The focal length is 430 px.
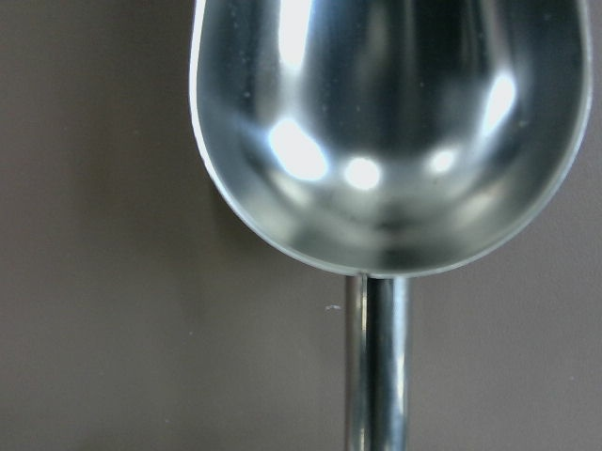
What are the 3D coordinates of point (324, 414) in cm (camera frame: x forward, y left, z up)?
(18.2, -1.0, -8.0)

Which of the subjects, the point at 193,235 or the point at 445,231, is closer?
the point at 445,231

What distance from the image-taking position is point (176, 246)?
0.167 m

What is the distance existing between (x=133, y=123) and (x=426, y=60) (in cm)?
10.2

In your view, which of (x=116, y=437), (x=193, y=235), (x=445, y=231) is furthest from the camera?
(x=116, y=437)

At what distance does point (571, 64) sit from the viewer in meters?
0.120

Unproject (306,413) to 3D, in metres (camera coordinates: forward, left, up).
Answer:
(0.183, -0.002, -0.080)

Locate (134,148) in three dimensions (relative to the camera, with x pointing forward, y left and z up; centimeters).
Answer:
(15.8, 6.1, 2.7)

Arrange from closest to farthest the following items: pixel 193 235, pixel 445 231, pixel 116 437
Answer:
1. pixel 445 231
2. pixel 193 235
3. pixel 116 437

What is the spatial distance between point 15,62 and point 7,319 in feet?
0.342

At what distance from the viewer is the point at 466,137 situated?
4.92 inches

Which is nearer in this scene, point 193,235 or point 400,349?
point 400,349

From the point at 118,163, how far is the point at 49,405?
117 millimetres

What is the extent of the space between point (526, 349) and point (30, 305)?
0.200m

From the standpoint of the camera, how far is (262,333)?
17.4cm

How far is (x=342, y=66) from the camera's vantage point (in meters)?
0.128

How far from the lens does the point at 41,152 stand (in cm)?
16.2

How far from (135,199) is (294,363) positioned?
3.53 inches

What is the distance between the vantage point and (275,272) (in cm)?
16.7

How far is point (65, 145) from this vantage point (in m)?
0.160

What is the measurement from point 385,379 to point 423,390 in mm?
64

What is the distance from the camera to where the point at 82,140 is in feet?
0.522
